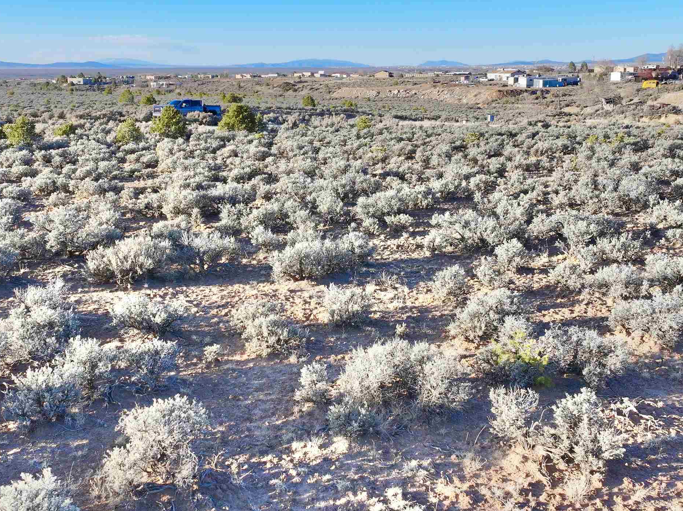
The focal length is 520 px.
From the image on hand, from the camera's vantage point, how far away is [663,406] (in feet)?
18.8

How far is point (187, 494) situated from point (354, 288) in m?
4.25

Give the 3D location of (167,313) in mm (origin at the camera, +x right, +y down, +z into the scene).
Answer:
(-2269, 736, 6674)

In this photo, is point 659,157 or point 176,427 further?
point 659,157

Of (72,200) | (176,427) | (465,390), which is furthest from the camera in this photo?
(72,200)

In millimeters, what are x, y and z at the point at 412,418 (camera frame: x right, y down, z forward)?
(690, 1604, 5404)

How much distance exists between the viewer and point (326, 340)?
22.4 feet

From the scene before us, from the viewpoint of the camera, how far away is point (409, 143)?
2355 centimetres

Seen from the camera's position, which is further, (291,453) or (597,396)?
(597,396)

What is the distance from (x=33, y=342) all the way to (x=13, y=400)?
0.87m

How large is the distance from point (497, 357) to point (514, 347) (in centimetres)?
24

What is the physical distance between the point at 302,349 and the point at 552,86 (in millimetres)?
83755

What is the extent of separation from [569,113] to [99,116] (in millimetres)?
38377

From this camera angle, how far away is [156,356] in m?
5.84

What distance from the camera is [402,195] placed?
41.2ft

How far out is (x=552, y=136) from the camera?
26834 mm

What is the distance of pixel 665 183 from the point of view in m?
16.0

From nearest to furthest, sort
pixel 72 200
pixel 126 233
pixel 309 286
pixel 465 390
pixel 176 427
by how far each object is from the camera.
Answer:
pixel 176 427, pixel 465 390, pixel 309 286, pixel 126 233, pixel 72 200

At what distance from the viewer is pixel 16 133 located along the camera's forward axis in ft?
67.6

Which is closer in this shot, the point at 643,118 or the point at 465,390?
the point at 465,390

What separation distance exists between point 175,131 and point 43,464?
71.3 feet

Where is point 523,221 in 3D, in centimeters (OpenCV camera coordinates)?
(367, -72, 1088)

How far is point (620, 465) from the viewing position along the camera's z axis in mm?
4986
